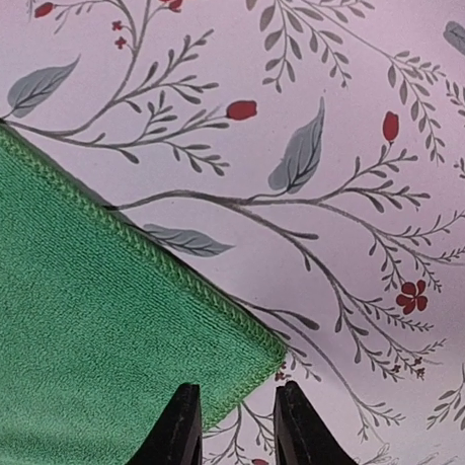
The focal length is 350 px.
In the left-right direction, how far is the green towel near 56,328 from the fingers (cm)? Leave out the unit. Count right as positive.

-7.2

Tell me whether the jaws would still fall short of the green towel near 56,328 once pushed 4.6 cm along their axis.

No

